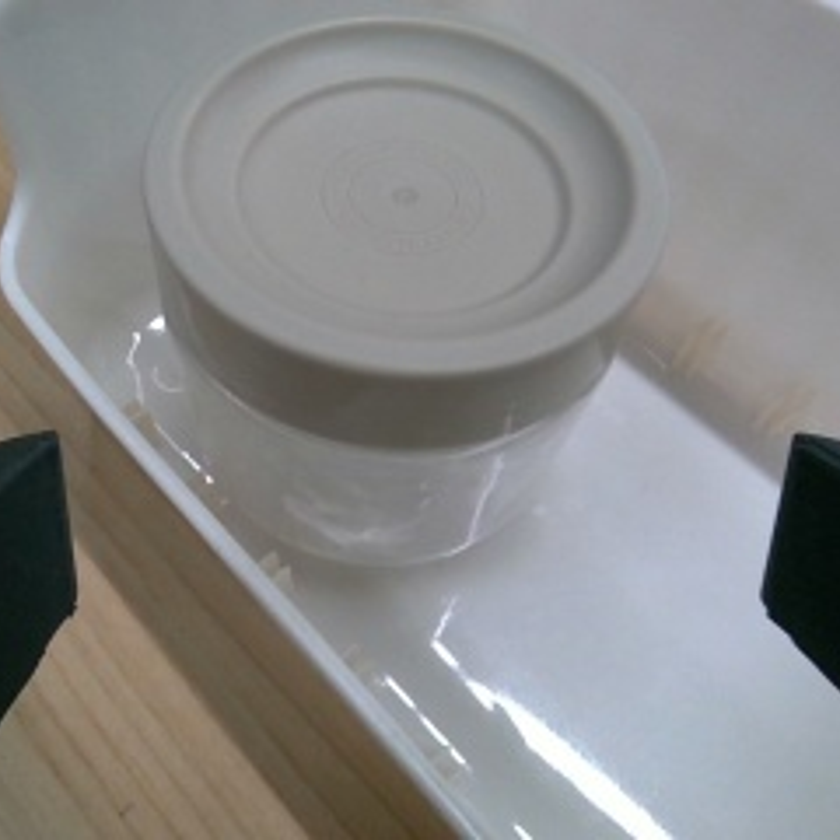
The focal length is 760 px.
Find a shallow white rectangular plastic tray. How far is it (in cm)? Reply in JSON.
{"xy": [568, 670], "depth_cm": 16.5}
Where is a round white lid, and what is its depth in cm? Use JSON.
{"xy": [404, 180], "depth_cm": 12.1}
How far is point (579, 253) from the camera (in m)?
0.111
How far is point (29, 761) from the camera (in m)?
0.154
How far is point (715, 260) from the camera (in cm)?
18.3
